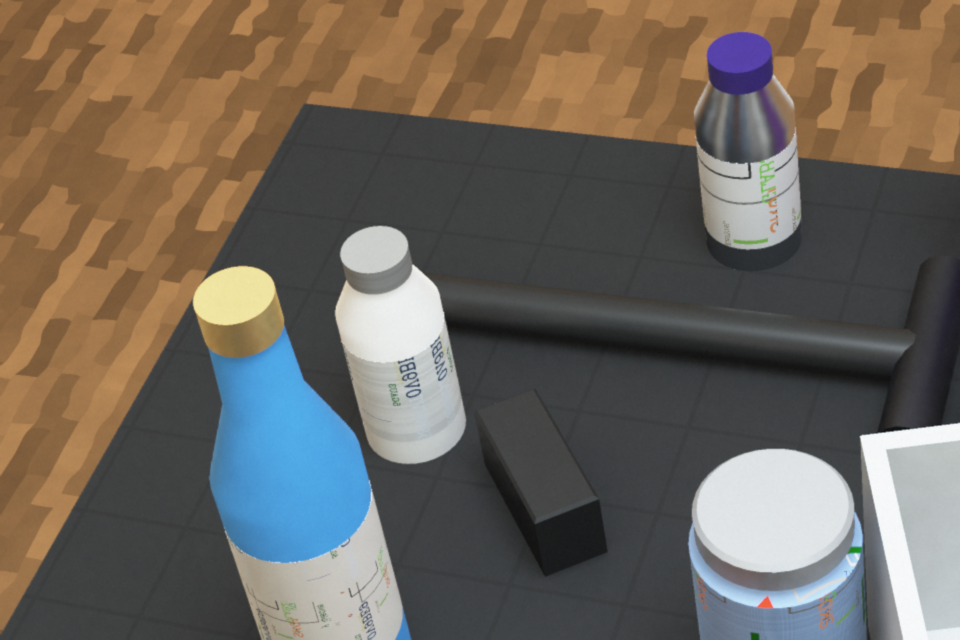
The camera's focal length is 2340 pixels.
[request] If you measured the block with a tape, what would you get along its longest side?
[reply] 82 mm
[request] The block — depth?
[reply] 1015 mm
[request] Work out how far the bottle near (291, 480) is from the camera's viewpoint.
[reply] 880 mm
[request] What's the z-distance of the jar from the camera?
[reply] 865 mm
